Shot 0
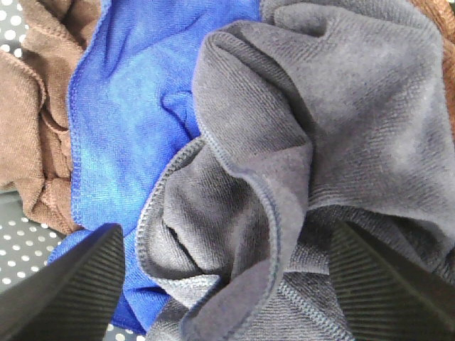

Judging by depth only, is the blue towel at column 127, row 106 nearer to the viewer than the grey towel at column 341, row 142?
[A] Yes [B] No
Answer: [B] No
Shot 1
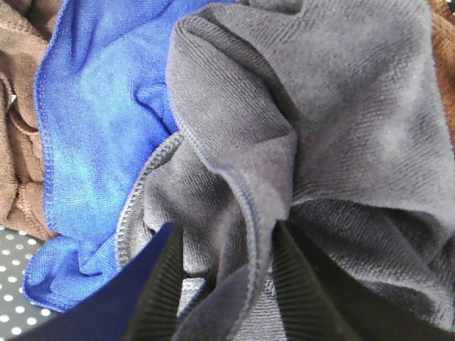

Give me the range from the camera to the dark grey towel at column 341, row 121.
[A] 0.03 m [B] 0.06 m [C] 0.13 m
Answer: [C] 0.13 m
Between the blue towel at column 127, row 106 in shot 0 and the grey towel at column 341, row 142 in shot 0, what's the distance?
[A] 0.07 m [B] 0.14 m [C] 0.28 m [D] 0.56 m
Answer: [B] 0.14 m
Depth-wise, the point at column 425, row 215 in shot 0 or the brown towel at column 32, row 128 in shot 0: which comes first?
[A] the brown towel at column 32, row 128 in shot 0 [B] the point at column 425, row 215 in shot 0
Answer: [B] the point at column 425, row 215 in shot 0
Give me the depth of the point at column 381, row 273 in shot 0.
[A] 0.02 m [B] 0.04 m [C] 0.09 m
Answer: [C] 0.09 m
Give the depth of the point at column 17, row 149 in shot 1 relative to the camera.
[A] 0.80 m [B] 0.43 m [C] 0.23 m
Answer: [C] 0.23 m
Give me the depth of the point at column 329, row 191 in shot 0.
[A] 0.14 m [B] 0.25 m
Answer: [A] 0.14 m
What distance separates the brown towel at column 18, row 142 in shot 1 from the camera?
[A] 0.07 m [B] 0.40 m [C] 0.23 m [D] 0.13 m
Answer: [C] 0.23 m
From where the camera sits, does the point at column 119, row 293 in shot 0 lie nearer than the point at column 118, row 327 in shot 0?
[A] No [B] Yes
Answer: [B] Yes
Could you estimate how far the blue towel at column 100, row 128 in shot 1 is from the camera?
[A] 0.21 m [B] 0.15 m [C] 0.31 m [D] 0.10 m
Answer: [A] 0.21 m
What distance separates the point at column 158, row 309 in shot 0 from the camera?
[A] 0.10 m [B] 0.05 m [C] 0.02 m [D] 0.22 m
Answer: [D] 0.22 m
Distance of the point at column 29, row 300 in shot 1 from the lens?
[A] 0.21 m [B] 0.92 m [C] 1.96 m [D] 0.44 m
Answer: [A] 0.21 m
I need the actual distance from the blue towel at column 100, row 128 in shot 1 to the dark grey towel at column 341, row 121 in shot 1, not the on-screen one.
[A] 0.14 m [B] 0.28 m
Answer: [A] 0.14 m
